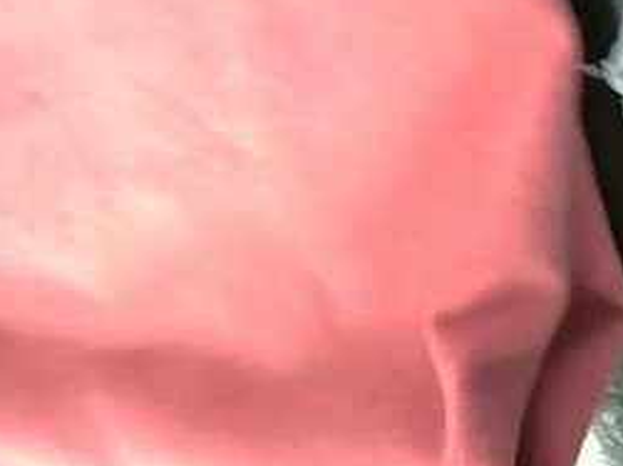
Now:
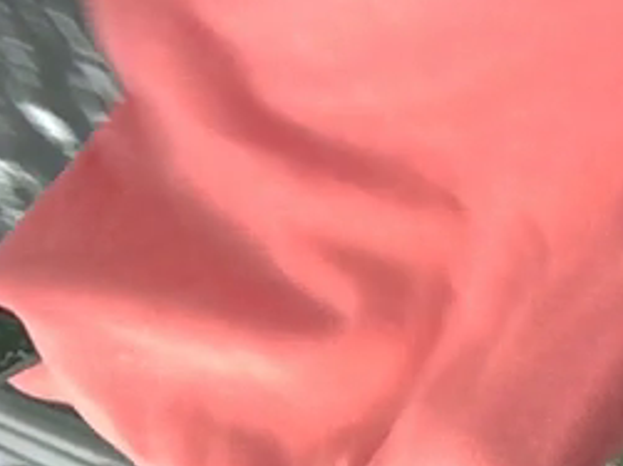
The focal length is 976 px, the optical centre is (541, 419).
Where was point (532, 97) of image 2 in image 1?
out of view
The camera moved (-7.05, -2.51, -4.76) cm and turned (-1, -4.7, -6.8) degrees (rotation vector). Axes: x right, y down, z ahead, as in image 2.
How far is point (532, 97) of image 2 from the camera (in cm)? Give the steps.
In image 1: out of view, so can't triangulate
Estimated depth ≈ 23.8 cm
